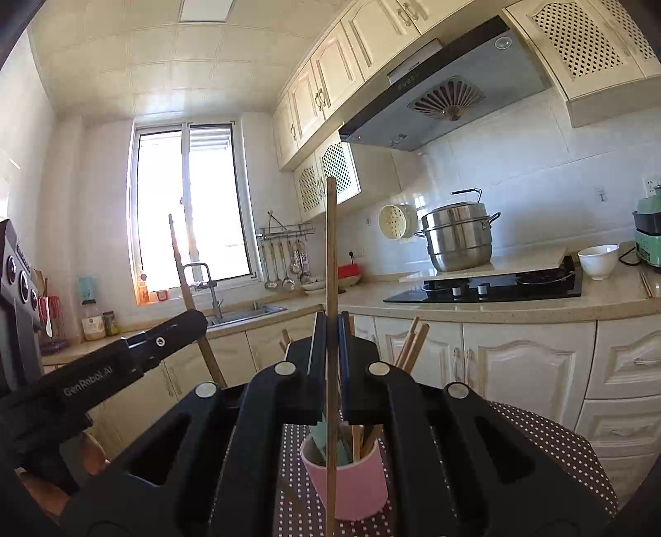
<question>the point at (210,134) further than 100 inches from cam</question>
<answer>No.</answer>
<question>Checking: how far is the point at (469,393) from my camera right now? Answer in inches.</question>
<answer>2.4</answer>
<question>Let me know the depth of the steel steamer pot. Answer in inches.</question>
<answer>33.3</answer>
